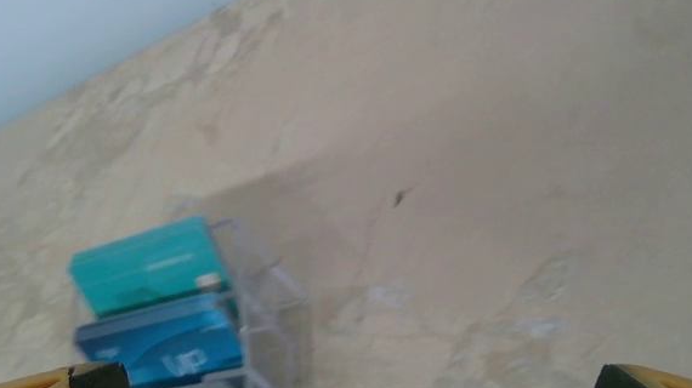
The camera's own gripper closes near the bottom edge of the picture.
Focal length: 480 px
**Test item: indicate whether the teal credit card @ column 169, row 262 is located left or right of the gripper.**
left

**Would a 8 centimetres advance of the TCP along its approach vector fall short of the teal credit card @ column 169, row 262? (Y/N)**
Y

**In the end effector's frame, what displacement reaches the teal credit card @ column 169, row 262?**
8.9 centimetres left, 4.9 centimetres down, 12.1 centimetres forward

